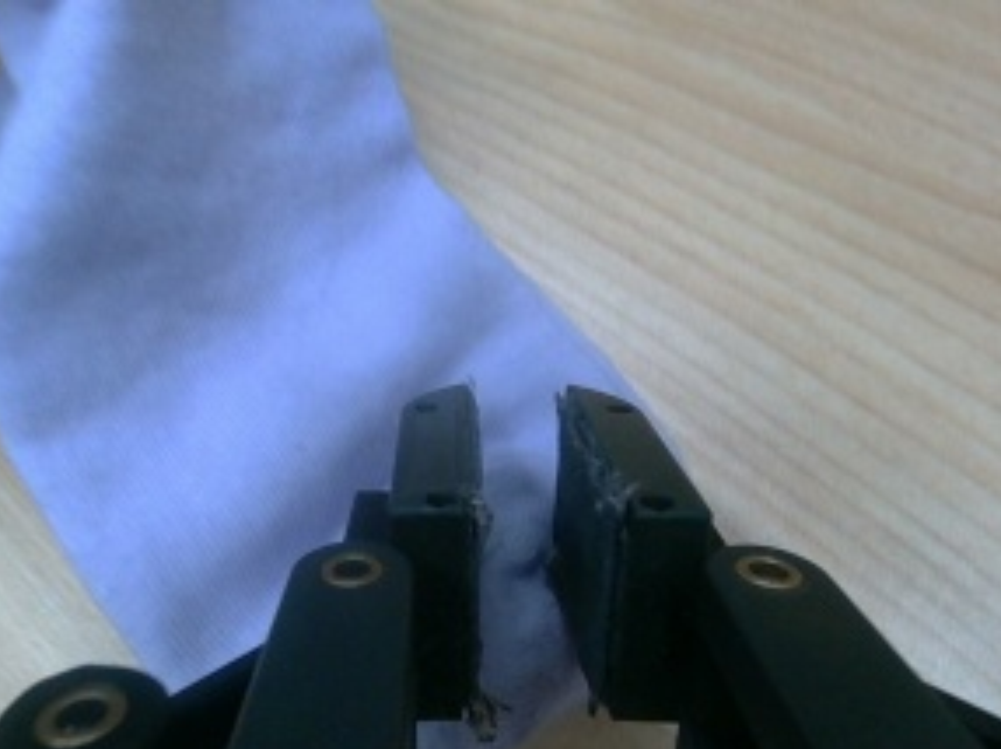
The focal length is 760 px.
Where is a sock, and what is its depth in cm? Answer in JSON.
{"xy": [222, 274], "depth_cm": 12.6}
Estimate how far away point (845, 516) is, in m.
0.121
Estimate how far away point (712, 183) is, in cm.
15.0
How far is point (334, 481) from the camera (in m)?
0.105
